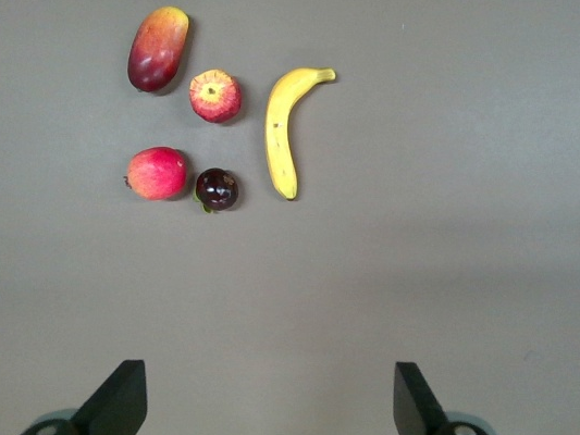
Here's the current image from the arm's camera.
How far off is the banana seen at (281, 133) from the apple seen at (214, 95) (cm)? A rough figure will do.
10 centimetres
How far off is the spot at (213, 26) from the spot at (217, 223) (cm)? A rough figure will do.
29 centimetres
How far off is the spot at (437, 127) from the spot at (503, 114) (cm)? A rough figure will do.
9 centimetres
